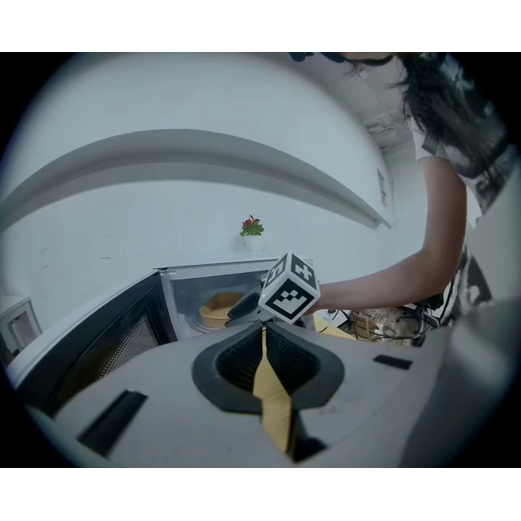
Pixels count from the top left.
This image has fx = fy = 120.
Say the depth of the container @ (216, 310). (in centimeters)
40.1cm
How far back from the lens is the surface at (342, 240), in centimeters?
101.8cm
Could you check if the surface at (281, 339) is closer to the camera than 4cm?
no
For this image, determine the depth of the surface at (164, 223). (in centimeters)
45.3cm
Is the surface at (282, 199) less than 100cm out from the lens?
yes
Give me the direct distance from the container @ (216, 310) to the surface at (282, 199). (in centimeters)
67.3cm
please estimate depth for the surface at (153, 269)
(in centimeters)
20.3cm
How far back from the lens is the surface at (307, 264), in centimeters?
20.2cm
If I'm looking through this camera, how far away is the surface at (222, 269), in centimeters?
28.1cm
